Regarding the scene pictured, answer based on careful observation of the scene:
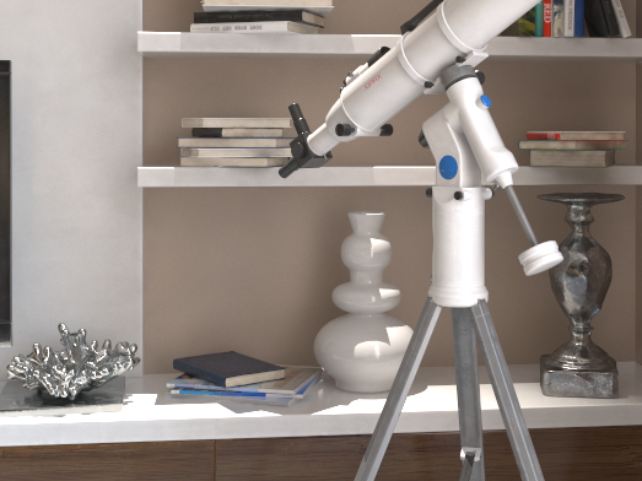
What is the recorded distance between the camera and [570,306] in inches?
104

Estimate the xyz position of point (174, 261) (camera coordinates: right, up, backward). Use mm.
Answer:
(-382, -54, -2882)

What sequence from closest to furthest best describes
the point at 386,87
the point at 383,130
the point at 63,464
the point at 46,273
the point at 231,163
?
1. the point at 386,87
2. the point at 383,130
3. the point at 63,464
4. the point at 231,163
5. the point at 46,273

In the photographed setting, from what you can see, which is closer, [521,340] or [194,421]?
[194,421]

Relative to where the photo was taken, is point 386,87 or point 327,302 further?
point 327,302

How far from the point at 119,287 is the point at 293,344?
18.9 inches

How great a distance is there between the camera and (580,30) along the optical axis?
264 centimetres

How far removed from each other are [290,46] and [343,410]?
2.87ft

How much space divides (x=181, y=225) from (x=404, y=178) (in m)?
0.62

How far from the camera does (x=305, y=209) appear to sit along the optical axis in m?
2.89

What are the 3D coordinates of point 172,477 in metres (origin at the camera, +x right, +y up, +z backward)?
(-0.33, -0.52, -2.48)

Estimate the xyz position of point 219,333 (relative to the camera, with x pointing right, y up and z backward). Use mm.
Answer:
(-267, -241, -2910)

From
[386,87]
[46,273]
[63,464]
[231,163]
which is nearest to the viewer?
[386,87]

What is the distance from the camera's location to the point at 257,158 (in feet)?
8.57

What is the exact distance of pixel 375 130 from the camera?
77.4 inches

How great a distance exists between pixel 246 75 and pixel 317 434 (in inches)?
37.8

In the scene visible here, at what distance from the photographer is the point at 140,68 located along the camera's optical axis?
278 cm

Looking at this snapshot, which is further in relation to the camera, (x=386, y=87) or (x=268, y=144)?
(x=268, y=144)

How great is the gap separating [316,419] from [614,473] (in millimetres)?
713

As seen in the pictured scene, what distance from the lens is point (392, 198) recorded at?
2.90 metres

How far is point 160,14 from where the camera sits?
9.23 feet

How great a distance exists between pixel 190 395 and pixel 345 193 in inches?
26.4

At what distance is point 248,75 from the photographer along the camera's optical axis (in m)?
2.85
